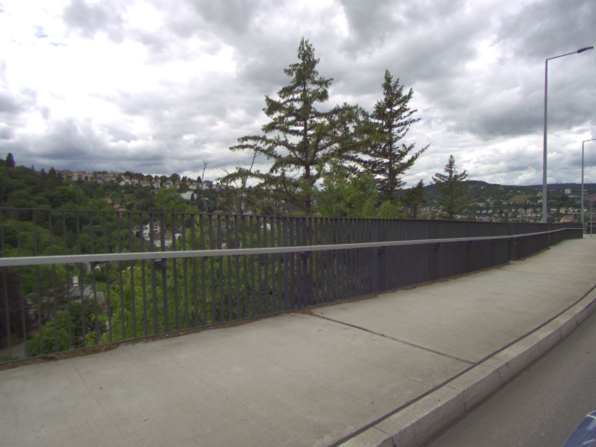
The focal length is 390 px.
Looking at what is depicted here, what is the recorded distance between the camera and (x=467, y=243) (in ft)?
32.3

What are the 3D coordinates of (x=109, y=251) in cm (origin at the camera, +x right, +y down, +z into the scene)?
(-185, 26, 379)

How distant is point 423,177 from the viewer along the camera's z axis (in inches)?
968

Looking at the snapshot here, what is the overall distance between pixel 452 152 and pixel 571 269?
53.4 feet

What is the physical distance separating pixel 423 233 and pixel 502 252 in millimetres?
5426

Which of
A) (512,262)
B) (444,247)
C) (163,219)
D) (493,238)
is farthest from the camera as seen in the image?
(512,262)

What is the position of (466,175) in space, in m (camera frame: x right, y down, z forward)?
(11.12, -3.09, 26.23)

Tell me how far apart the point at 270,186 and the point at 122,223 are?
16322mm

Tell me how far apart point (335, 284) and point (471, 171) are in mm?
20699

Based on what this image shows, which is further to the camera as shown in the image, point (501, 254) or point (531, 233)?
point (531, 233)

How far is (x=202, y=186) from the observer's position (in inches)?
500

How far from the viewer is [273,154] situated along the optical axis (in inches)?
685

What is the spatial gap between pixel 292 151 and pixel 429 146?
11.0m

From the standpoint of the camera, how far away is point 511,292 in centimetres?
735

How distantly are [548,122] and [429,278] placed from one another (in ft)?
62.3

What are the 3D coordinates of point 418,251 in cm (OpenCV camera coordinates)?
(244, 53, 799)

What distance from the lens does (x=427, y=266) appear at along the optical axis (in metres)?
8.23

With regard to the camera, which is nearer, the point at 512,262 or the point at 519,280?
the point at 519,280

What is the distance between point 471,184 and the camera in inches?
1025

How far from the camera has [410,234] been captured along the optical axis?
7.75 metres

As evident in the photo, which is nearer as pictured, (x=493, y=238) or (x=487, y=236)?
(x=487, y=236)

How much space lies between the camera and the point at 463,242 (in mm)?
9617

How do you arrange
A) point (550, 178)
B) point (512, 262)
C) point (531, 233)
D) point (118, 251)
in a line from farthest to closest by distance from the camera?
point (550, 178) → point (531, 233) → point (512, 262) → point (118, 251)
